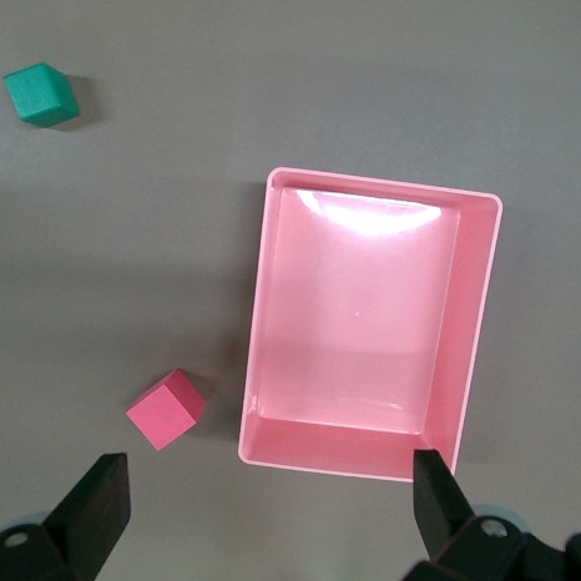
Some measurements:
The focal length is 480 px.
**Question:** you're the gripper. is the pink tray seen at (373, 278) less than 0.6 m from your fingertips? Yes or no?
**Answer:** Yes

